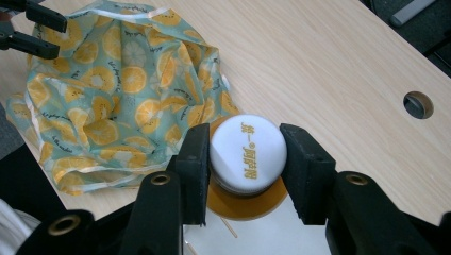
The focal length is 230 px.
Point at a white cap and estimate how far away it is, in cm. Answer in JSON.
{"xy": [248, 147], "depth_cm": 9.1}
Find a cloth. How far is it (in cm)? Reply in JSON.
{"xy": [115, 99], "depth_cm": 32.3}
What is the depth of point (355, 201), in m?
0.060
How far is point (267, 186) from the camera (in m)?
0.088
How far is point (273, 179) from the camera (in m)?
0.088
